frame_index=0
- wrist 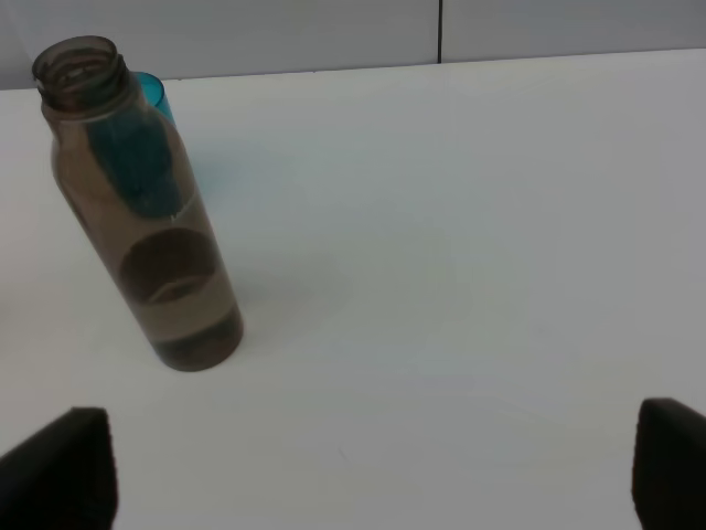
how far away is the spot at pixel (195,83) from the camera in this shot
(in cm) 63 centimeters
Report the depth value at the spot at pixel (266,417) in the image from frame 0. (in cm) 41 centimeters
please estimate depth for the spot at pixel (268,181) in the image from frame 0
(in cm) 55 centimeters
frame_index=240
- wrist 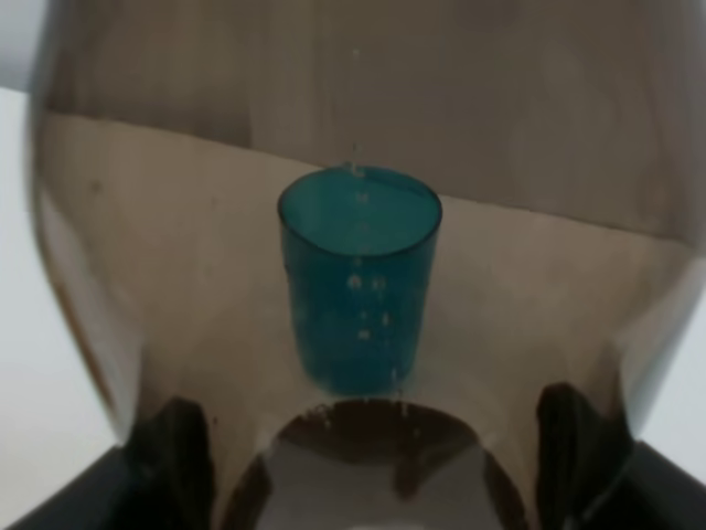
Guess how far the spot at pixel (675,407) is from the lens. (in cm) 34 centimeters
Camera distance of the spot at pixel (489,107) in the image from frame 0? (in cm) 60 centimeters
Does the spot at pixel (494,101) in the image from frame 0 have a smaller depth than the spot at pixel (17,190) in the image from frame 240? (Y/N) N
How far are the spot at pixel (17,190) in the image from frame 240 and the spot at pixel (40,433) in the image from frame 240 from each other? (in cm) 19 centimeters
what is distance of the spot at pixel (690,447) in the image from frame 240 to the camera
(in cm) 32 centimeters
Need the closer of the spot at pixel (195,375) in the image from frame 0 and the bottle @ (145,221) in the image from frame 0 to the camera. the bottle @ (145,221) in the image from frame 0
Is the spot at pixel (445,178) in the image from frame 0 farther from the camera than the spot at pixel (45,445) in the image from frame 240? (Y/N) Y
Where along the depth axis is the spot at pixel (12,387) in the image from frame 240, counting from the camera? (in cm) 31 centimeters
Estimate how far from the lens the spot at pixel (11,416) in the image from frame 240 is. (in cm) 30 centimeters
